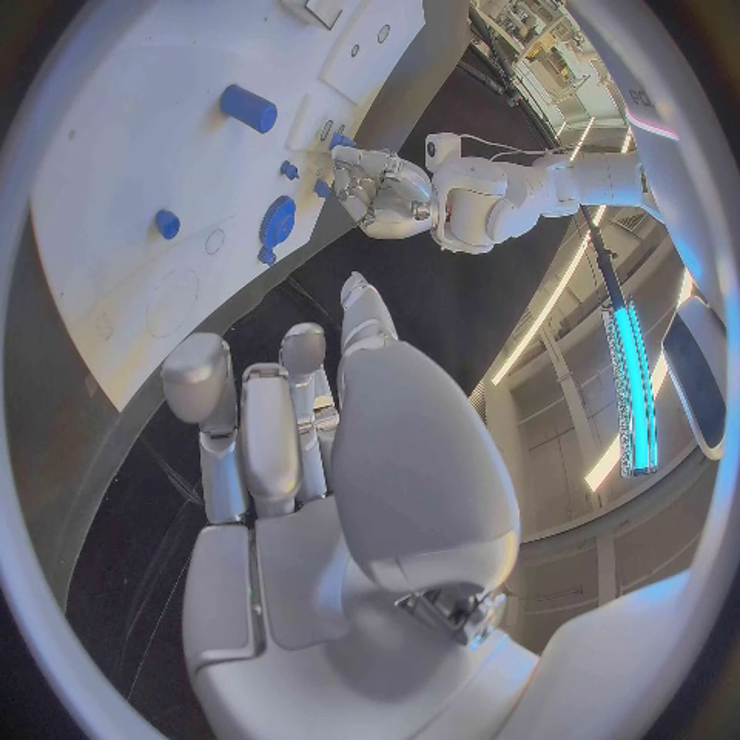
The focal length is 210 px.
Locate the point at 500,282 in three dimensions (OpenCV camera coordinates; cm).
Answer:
(79.1, -40.2, 101.3)

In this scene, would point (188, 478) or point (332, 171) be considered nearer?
point (332, 171)

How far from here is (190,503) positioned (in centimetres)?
47.0

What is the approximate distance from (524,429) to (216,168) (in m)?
3.10

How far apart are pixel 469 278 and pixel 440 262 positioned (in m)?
0.19

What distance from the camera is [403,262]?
100.1 centimetres

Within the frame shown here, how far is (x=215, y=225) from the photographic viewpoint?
0.14 meters

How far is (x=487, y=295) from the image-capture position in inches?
41.12

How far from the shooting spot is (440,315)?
1102 mm

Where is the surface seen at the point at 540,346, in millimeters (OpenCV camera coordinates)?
(2253, -239, 2080)

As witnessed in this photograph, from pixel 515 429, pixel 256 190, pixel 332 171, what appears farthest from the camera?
pixel 515 429

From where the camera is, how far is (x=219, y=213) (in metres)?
0.14

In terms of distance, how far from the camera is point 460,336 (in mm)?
1148

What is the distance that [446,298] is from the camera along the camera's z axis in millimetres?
1063

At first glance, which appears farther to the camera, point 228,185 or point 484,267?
point 484,267

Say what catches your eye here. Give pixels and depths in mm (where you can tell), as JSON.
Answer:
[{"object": "cylinder", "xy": [247, 108]}, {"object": "gear", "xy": [278, 225], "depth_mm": 226}]

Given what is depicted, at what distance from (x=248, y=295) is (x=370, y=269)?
0.82 m

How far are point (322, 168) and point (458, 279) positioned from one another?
970 mm
